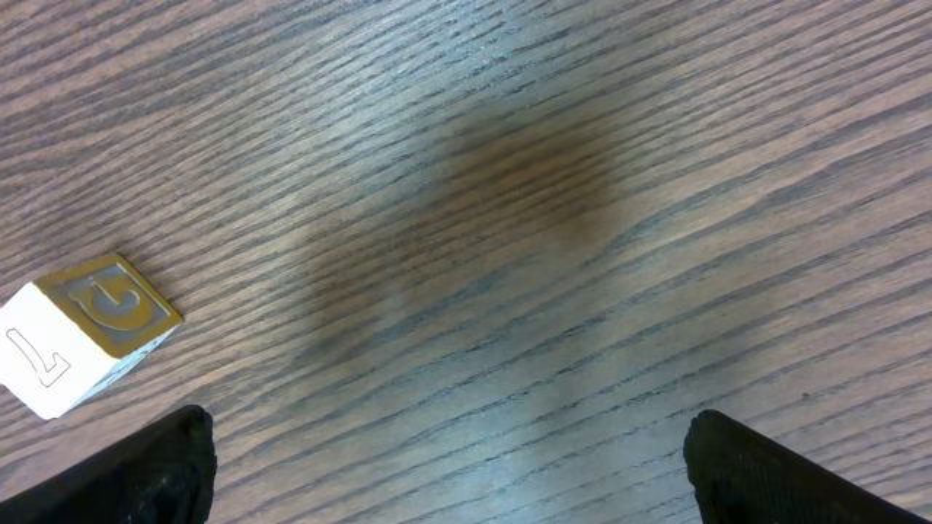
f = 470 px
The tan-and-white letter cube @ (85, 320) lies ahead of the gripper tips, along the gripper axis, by 3.3 centimeters.
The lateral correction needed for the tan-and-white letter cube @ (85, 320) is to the left.
